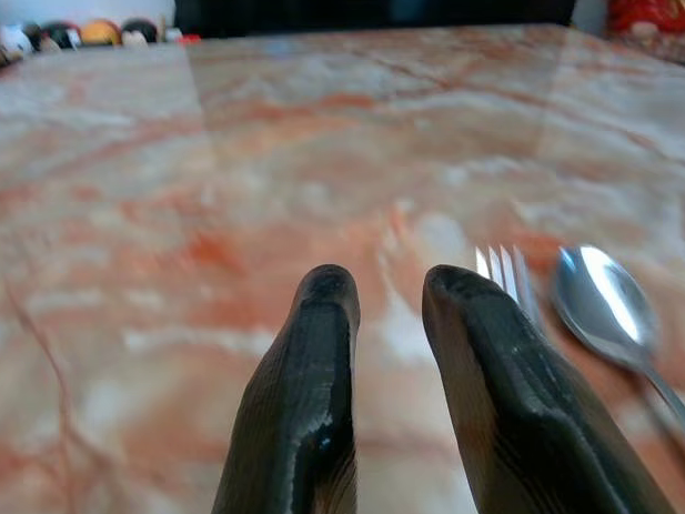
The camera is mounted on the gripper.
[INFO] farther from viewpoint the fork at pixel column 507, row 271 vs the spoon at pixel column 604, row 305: the fork
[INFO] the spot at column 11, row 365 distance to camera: 19.4 cm
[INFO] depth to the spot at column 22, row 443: 16.5 cm
